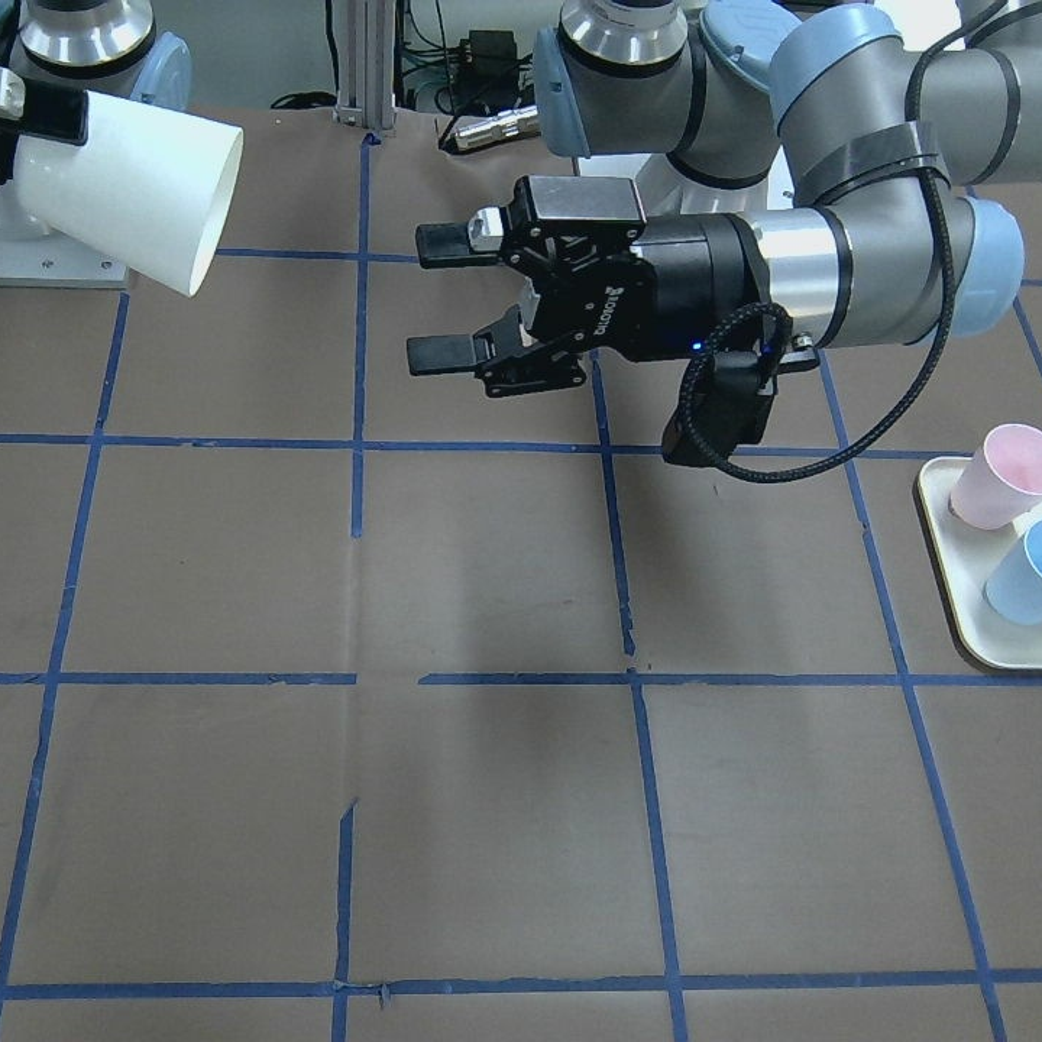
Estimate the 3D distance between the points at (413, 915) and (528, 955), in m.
0.09
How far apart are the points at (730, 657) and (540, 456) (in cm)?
25.9
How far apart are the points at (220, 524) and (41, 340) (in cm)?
29.2
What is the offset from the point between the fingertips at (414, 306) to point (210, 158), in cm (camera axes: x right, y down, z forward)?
-8.6, -4.3, -9.2
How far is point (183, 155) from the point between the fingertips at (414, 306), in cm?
14.2
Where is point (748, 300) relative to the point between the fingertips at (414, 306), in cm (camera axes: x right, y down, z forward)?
17.1, -0.1, -0.8
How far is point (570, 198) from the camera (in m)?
0.47
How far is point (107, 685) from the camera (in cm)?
84.0
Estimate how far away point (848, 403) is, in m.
1.03
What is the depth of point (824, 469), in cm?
98.9
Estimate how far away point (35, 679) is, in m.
0.84
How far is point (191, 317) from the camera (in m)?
1.04
